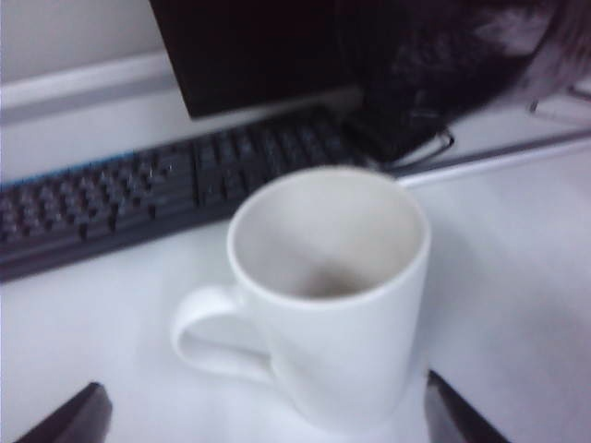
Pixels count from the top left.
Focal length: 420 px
Operator: How far in the gripper's pointing direction does the keyboard located at [66, 216] lie beyond the fingertips? Reply in plain English.
Robot: 263 mm forward.
Operator: Relative to the hand, does the white cup located at [329, 244] fall on the left or right? Reply in plain English.
Robot: My answer: right.
Operator: what sideways move puts the gripper in line with the keyboard located at [66, 216]? Reply in plain English.
Robot: Estimate: 203 mm to the left.
Operator: How far is the white cup located at [329, 244] in front of your fingers, counting only the direction they point? Reply in plain English.
Robot: Estimated 125 mm.
